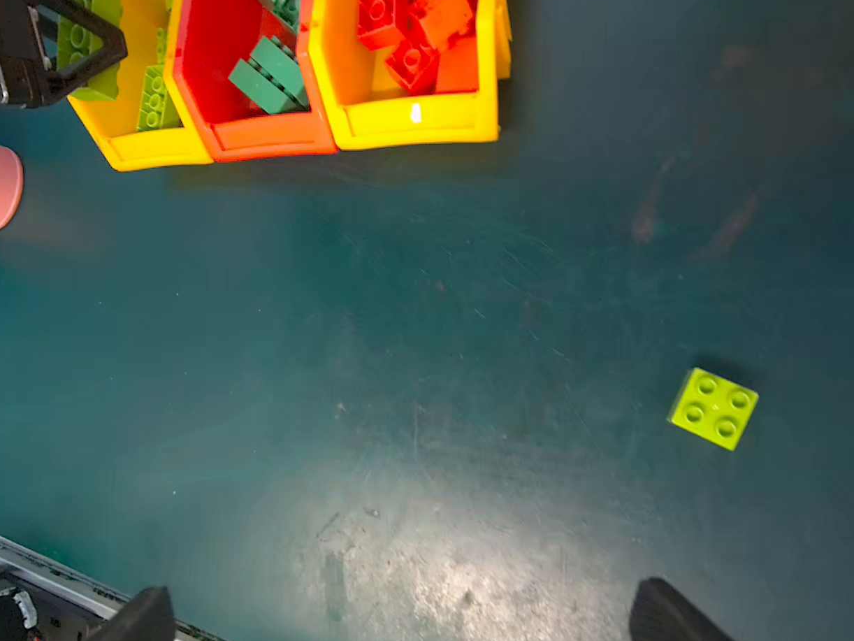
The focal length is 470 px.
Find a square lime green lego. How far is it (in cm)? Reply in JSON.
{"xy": [713, 405], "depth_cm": 26.1}
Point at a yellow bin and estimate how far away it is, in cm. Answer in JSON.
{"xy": [117, 128], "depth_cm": 42.5}
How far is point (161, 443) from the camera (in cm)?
42.8
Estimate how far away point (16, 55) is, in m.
0.23
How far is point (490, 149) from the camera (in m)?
0.34
